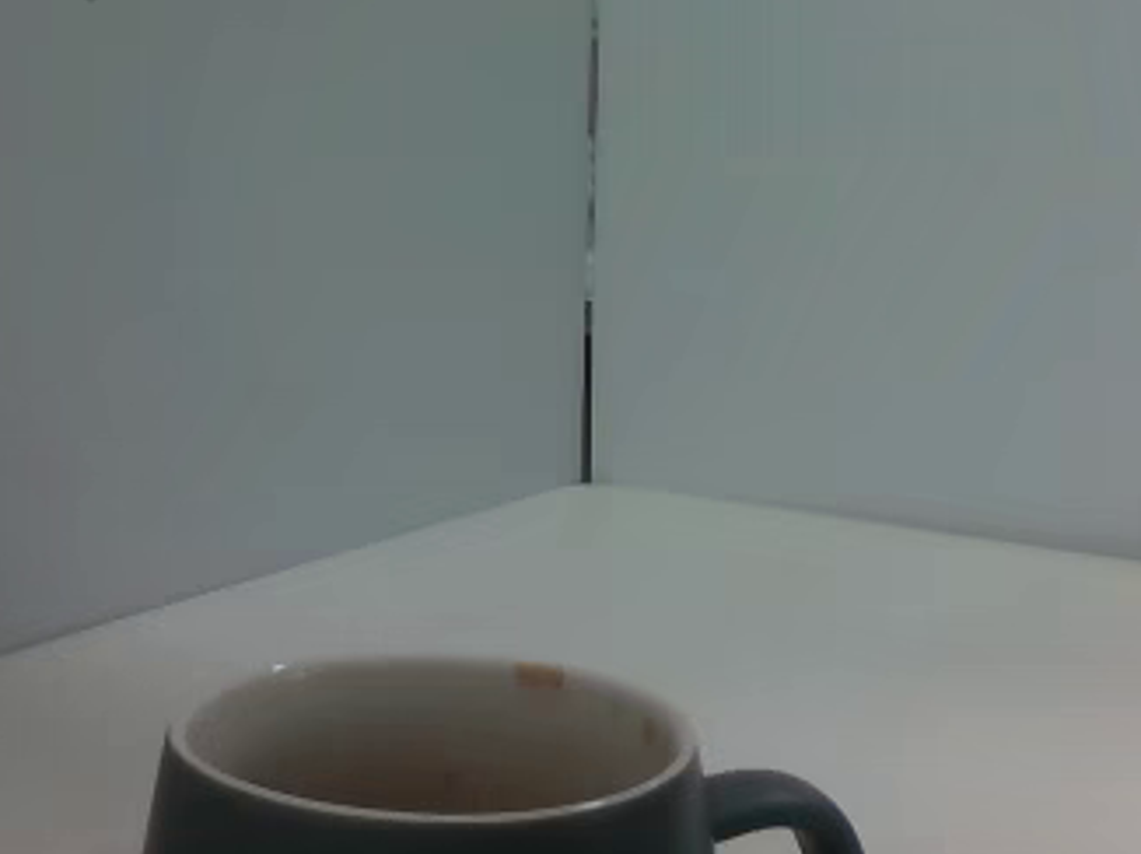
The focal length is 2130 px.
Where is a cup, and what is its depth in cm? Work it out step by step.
Position in the image: (383, 750)
Endpoints: (155, 799), (827, 799)
Size in pixels = 827 − 155 = 672 px
Real size ≈ 10.8 cm
Depth = focal length × real size / size in pixels = 2130 × 10.8 / 672 = 34.2 cm
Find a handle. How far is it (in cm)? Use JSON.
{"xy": [743, 799], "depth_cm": 33.9}
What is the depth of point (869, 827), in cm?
52.3
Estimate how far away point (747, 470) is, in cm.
88.9
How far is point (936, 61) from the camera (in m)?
0.842
